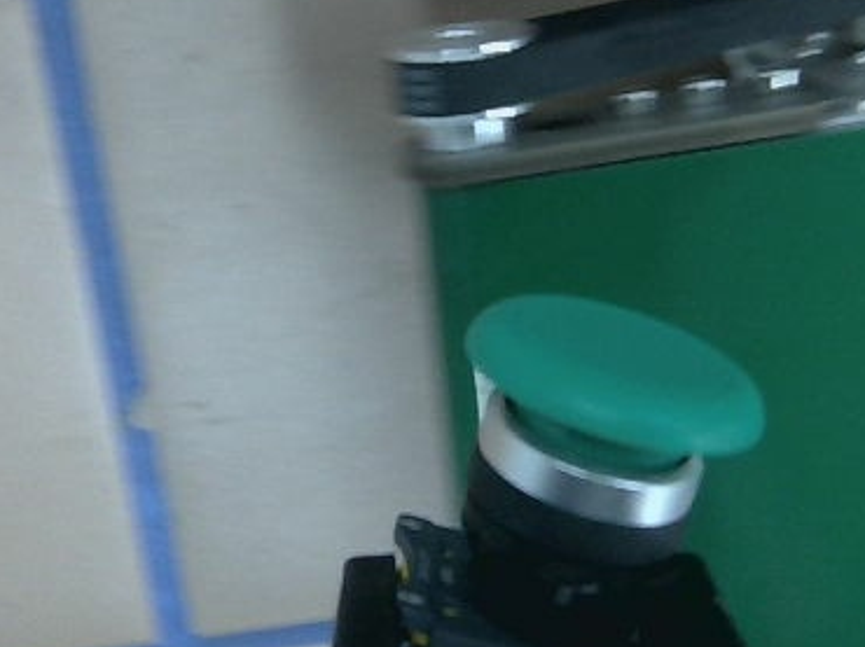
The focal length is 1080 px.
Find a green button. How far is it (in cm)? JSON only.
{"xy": [613, 388], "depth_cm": 14.5}
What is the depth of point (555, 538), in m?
0.142
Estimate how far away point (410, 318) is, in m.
0.300
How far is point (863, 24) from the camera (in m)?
0.238
